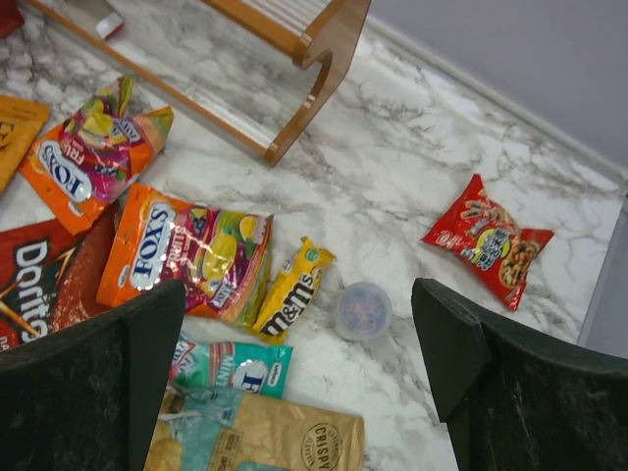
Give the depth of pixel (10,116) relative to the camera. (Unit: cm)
Approximately 44.4 cm.

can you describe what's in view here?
a bunch of colorful snack and candy packs are lying on a white marble-look surface, mostly over on the left, with one red pack off by itself on the right. there's a small clear round item near the middle and part of a wooden rack at the top. two dark gripper fingers poke in from the bottom.

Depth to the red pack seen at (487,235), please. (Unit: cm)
45.1 cm.

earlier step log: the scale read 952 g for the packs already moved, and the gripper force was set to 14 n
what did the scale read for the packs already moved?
952 g

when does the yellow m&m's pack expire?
can't tell that from the photo, no expiry date is readable on it.

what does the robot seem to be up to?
it looks like it's picking up or sorting snack packs on the table, maybe to put them on the wooden rack.

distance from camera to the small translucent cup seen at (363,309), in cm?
40.4 cm or so.

